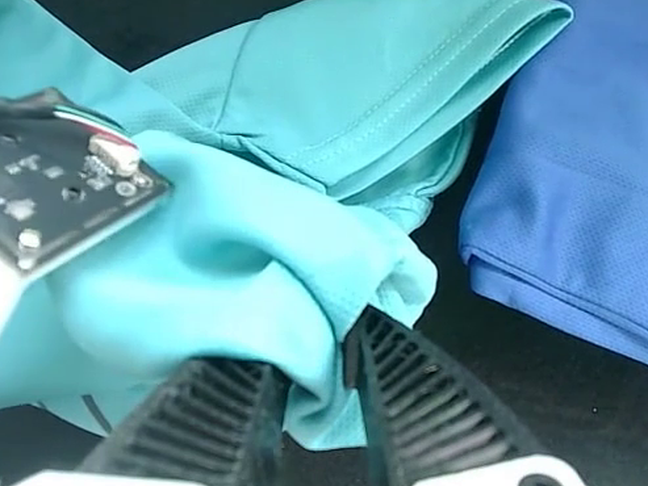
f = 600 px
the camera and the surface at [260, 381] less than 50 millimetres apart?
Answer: no
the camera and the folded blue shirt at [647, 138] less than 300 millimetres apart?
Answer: yes
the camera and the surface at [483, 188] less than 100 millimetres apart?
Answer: no
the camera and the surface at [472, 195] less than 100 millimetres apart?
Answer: no
